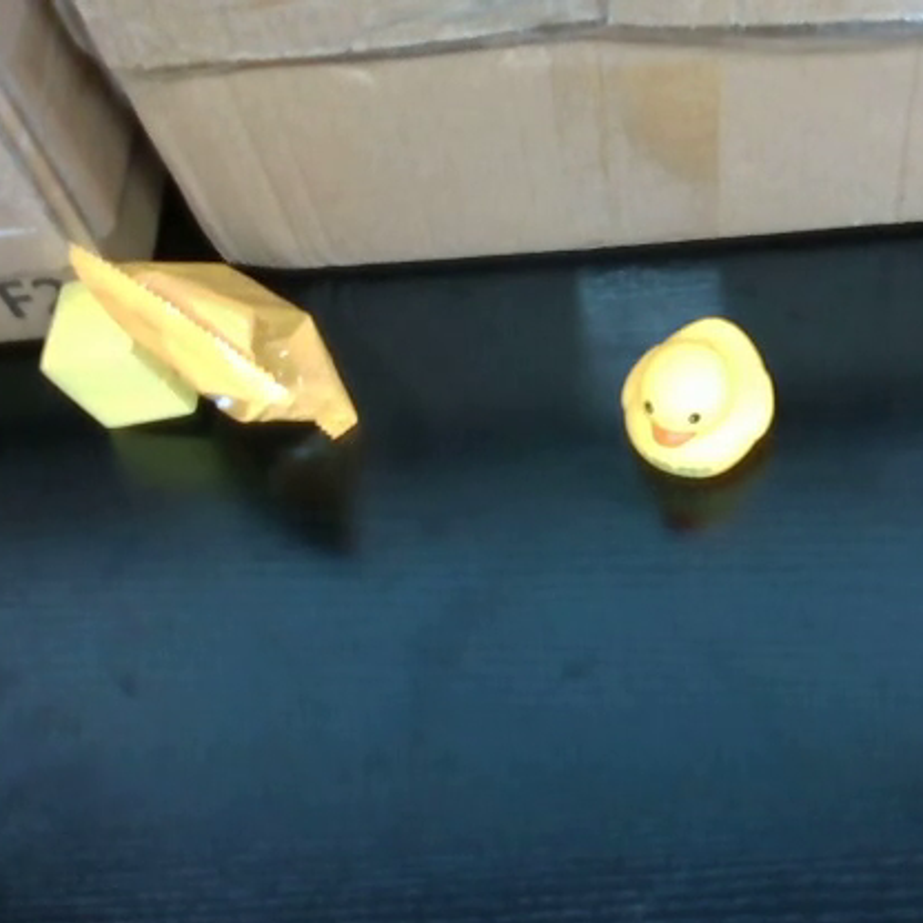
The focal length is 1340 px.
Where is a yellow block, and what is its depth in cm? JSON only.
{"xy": [123, 387], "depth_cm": 44.5}
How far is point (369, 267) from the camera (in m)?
0.495
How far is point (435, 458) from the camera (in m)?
0.451
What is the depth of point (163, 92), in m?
0.418
